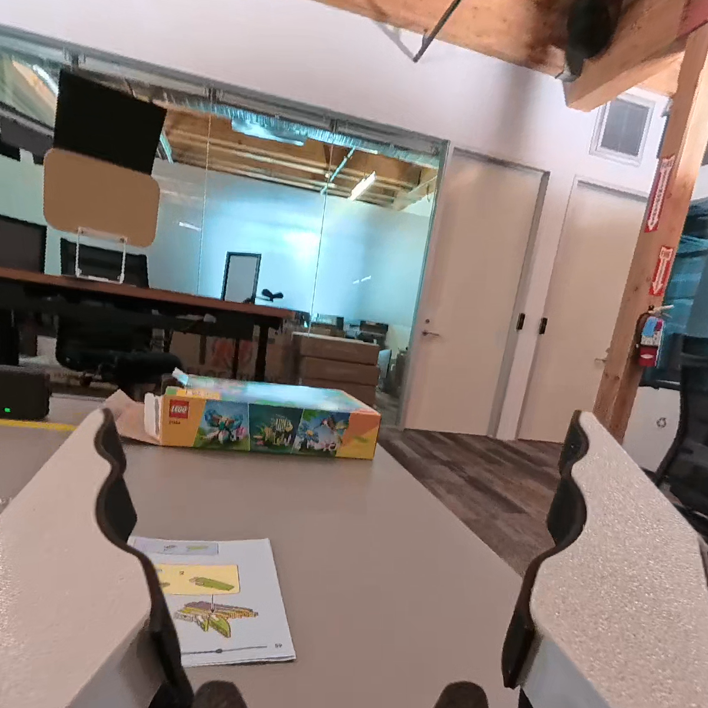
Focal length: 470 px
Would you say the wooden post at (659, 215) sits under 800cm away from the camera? yes
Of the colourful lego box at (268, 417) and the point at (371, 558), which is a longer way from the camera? Looks like the colourful lego box at (268, 417).
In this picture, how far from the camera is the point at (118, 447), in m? Approximately 0.115m.
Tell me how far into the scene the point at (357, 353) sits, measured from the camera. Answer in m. Roughly 4.266m from the viewpoint.
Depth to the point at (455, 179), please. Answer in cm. Roughly 437.2cm from the viewpoint.
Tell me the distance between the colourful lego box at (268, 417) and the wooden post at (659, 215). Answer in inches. That's roughly 137.4in.
